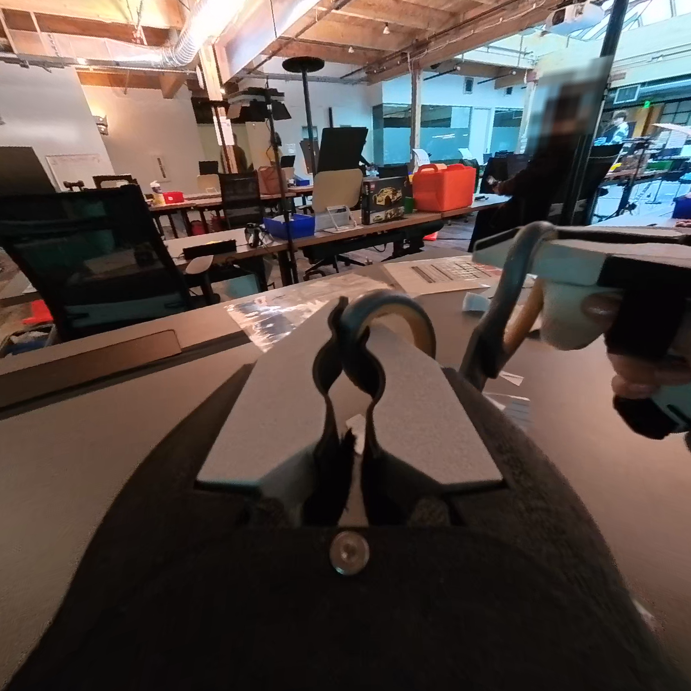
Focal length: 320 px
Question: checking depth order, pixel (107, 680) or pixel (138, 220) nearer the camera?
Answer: pixel (107, 680)

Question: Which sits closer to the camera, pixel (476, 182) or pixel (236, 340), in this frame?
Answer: pixel (236, 340)

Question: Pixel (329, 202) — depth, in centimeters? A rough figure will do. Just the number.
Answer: 195

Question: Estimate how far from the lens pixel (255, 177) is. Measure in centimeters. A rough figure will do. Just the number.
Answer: 363

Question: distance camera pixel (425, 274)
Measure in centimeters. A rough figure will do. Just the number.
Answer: 67

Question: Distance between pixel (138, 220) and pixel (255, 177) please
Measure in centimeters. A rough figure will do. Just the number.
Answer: 310

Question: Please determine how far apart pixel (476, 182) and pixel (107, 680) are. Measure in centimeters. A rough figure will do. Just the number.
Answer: 571

